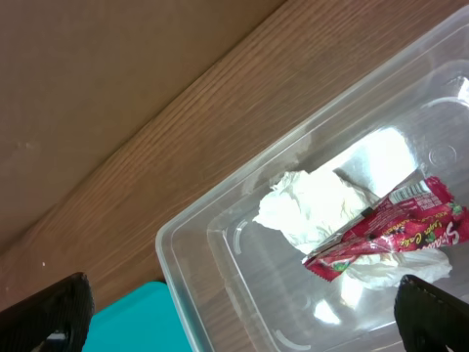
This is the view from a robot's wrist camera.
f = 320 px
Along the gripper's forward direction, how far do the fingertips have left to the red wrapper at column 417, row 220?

About 14.0 cm.

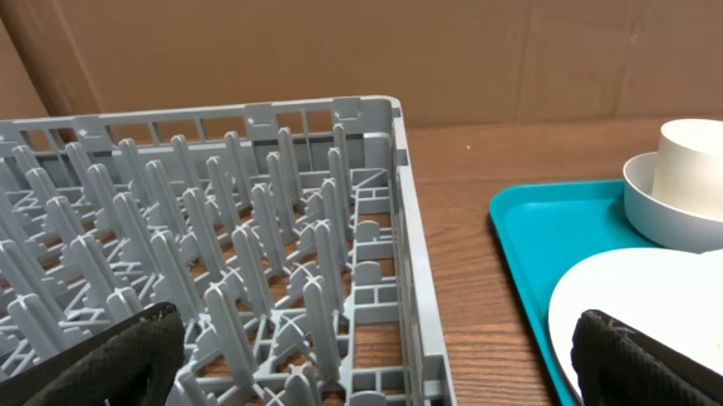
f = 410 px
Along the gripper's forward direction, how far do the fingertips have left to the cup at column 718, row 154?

About 21.3 cm.

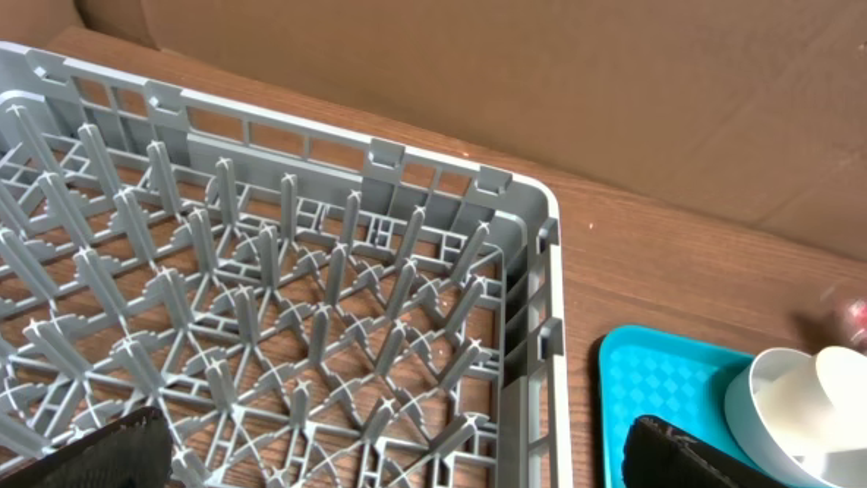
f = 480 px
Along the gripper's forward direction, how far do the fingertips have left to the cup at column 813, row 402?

About 21.3 cm.

